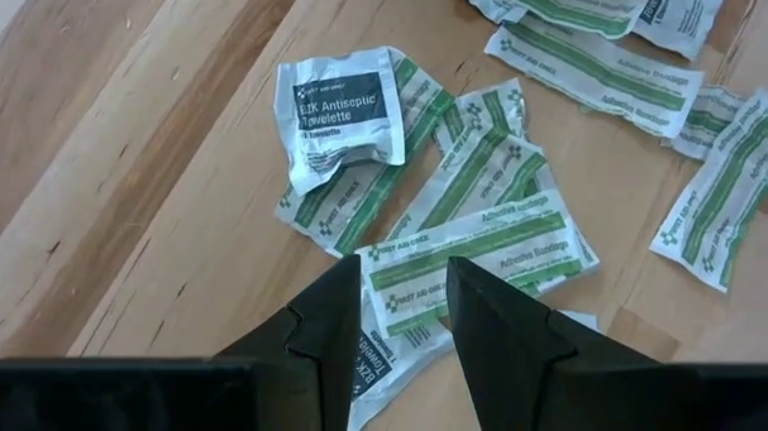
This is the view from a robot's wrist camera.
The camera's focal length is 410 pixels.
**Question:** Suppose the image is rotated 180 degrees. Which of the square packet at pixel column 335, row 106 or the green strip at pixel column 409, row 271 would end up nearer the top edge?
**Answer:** the green strip

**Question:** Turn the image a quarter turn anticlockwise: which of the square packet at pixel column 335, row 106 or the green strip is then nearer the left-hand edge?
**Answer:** the square packet

